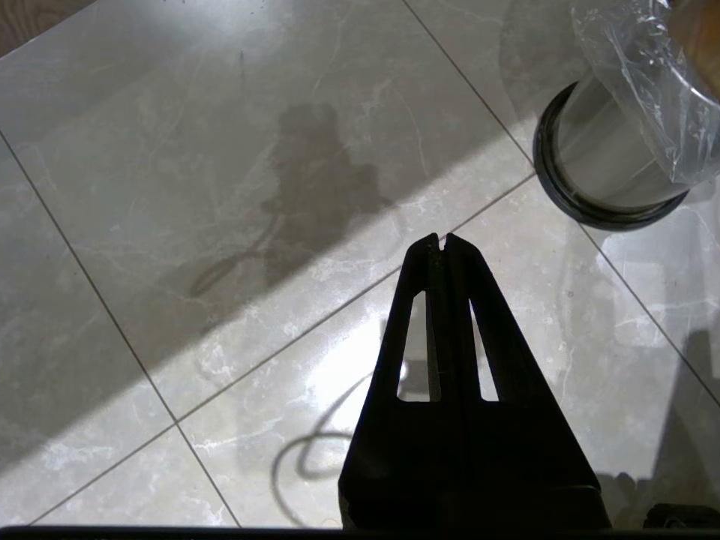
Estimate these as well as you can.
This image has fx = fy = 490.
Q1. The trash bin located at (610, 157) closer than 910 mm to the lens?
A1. Yes

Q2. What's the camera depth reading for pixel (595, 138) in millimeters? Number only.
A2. 546

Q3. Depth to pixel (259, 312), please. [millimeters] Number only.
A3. 677

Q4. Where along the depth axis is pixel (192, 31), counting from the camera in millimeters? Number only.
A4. 770

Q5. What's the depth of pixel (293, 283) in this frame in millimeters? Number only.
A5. 682

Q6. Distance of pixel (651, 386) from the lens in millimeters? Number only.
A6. 622

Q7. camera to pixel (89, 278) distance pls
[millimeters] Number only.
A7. 705

